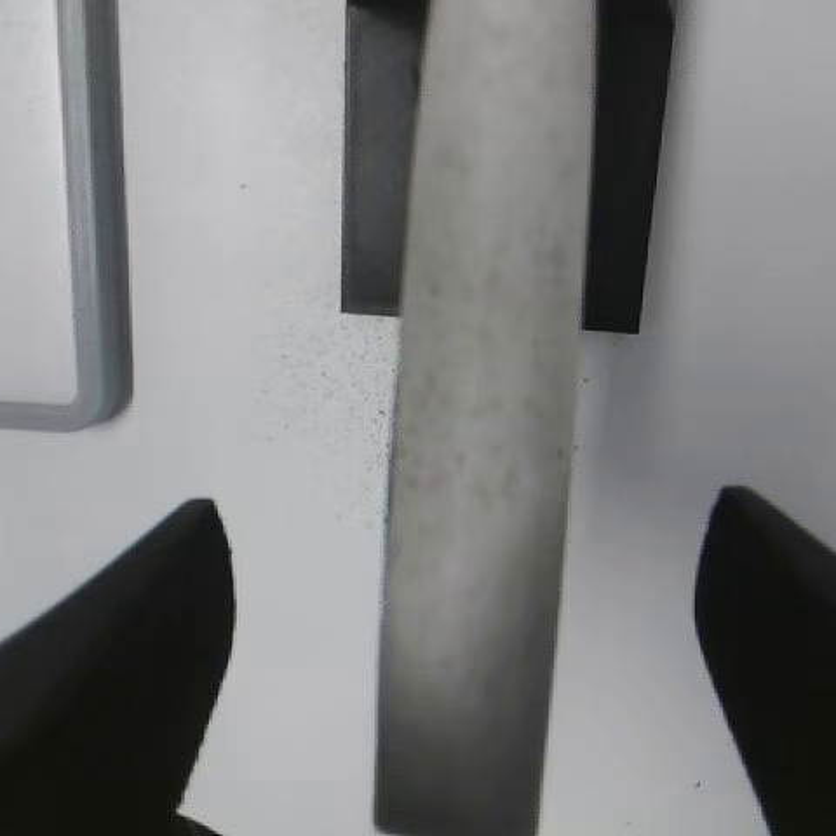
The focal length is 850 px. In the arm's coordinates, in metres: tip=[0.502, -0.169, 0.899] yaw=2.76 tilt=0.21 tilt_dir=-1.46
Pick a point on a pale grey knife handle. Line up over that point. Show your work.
Pale grey knife handle: at (474, 525)
Going straight down, the gripper lands at: (469, 565)
Error right in the image ~ 0.002 m
Error up in the image ~ 0.018 m
Image right, in the arm's axes = (cos(yaw), sin(yaw)) = (cos(2.76), sin(2.76)) = (-0.928, 0.372)
Image up, in the arm's axes = (-sin(yaw), cos(yaw)) = (-0.372, -0.928)
Move = error right * image right + error up * image up = 0.002 * (-0.928, 0.372) + 0.018 * (-0.372, -0.928) = (-0.009, -0.016) m
Target = tip + move = (0.502, -0.169) + (-0.009, -0.016) = (0.493, -0.185) m
Length of the move = sqrt((-0.009)**2 + (-0.016)**2) = 0.018 m
Lined up already (within 0.02 m)? 0.018 < 0.02, so yes
